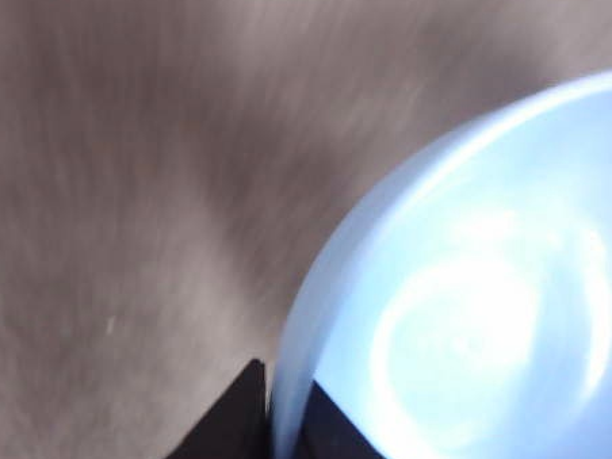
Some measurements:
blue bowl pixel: 496,324
